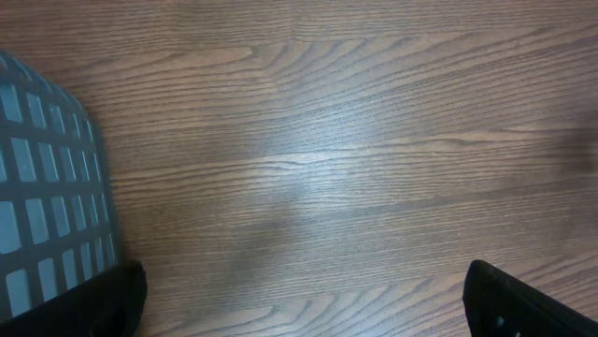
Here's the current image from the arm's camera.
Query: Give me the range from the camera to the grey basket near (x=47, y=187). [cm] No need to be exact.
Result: The estimated depth of the grey basket near (x=47, y=187) from the camera is 19 centimetres.
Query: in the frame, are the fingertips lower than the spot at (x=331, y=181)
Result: Yes.
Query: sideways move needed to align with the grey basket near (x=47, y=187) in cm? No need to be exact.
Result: Lining my fingers up with the grey basket near (x=47, y=187) takes a sideways move of 16 centimetres to the left.
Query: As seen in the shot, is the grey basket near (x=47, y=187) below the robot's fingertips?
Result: No.
